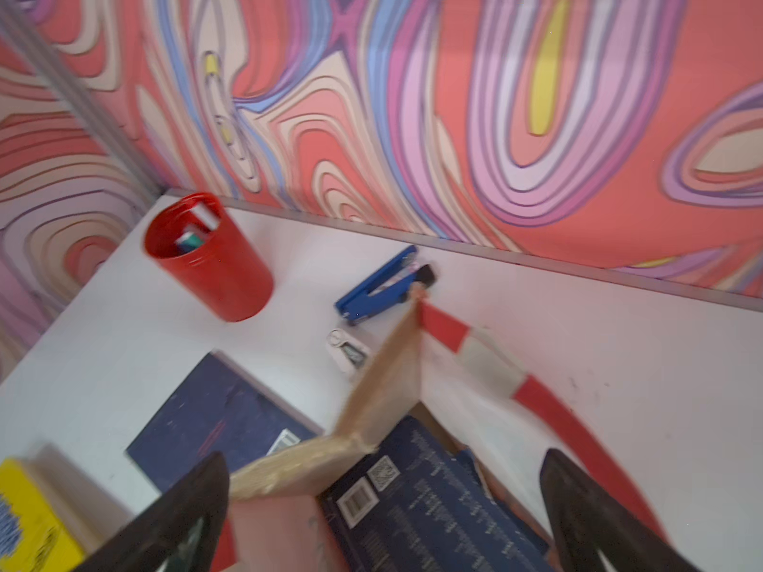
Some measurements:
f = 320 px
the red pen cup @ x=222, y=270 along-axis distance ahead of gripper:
0.329 m.
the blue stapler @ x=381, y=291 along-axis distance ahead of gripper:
0.366 m.
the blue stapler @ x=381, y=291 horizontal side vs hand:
Left.
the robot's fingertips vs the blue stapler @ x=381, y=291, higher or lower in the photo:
Lower.
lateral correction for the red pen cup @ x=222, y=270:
Left.
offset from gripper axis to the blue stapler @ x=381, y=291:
0.012 m left, then 0.135 m down.
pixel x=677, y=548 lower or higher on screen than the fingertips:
Lower.
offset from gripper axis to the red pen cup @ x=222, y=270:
0.224 m left, then 0.088 m down.
